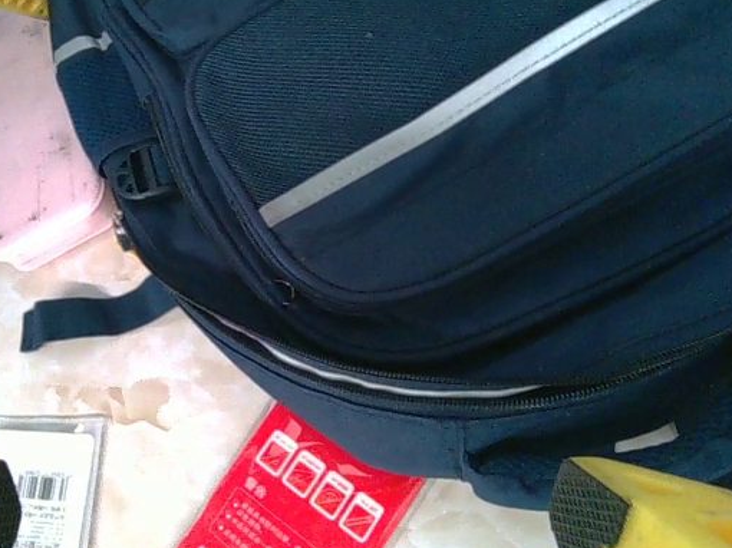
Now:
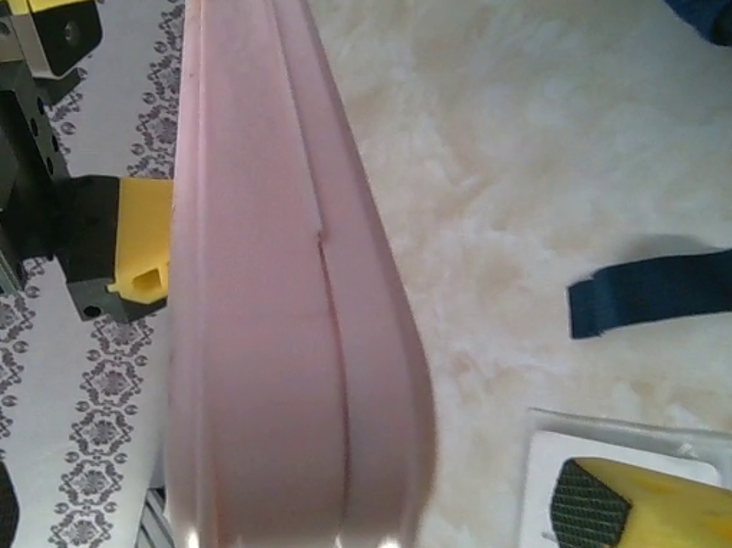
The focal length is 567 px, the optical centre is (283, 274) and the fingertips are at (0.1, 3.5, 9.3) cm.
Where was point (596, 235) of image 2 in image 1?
[48, 284]
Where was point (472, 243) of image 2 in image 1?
out of view
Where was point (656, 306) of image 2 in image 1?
[70, 328]
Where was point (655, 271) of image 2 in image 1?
[71, 307]
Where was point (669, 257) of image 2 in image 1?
[84, 298]
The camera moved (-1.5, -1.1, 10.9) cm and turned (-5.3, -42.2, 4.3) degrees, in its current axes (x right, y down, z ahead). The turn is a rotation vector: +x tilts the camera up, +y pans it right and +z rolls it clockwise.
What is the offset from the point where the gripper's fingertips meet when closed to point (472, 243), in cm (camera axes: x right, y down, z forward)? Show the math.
Match in image 1: out of view, so can't triangulate
Depth ≈ 32.2 cm
Right of the camera = (x − centre x) × depth ÷ focal length = (472 − 283) × 32.2 ÷ 567 = 10.7 cm
Down from the camera = (y − centre y) × depth ÷ focal length = (243 − 274) × 32.2 ÷ 567 = -1.8 cm
Offset = (right, down, depth) − fingertips = (10.7, -1.8, 32.2) − (0.1, 3.5, 9.3) = (10.6, -5.3, 22.9) cm
Is that point where the fingertips would close? no
